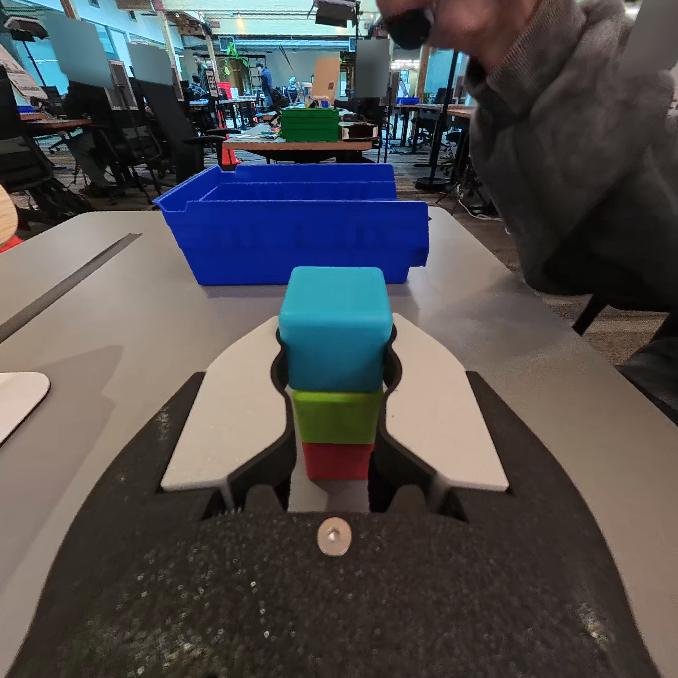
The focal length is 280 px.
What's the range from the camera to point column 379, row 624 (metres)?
0.040
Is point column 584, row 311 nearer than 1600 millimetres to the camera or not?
Yes
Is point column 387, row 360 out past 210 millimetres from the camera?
No
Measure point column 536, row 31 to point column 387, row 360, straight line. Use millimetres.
293
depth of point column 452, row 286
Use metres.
0.363
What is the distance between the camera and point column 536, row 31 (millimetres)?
213
